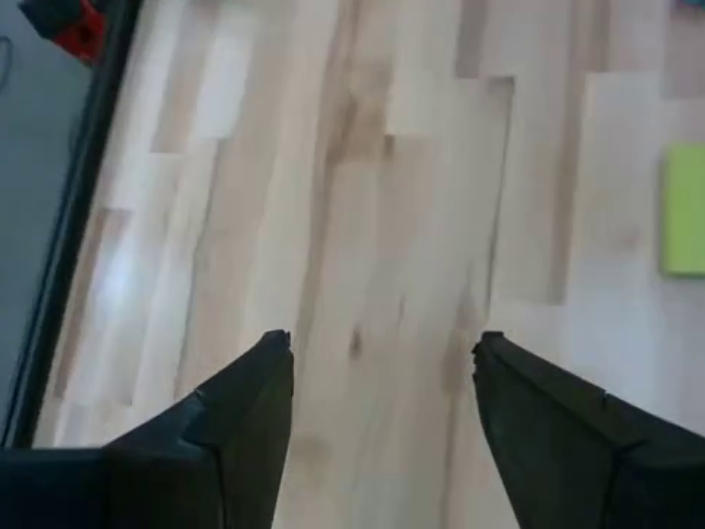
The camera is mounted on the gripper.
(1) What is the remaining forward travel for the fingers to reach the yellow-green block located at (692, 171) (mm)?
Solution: 175
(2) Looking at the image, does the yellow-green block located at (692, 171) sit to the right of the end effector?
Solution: yes
